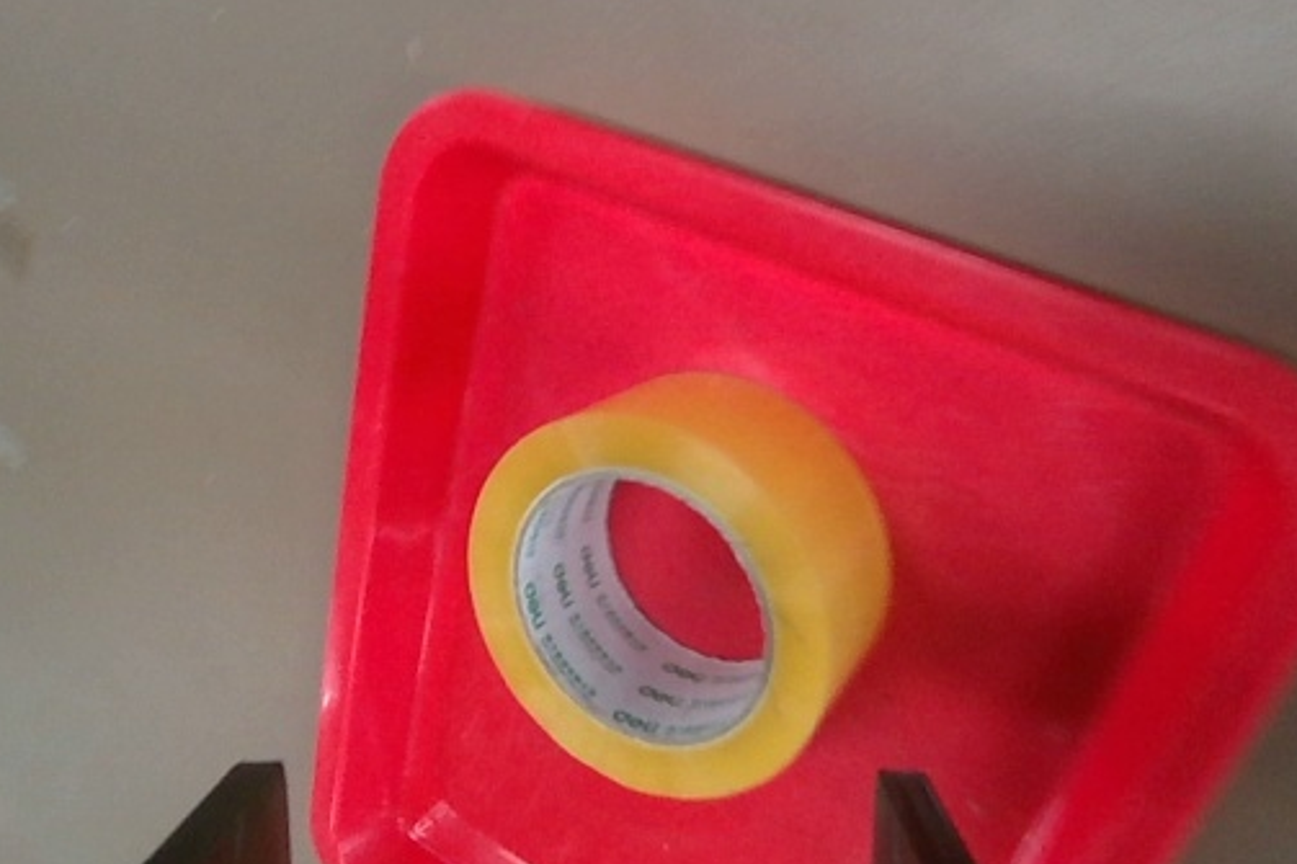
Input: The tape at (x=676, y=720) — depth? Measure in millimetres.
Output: 286mm
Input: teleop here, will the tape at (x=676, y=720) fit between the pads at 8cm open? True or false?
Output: false
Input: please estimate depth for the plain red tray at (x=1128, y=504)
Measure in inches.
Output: 9.7in
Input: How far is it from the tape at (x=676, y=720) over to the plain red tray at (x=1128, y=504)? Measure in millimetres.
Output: 135mm
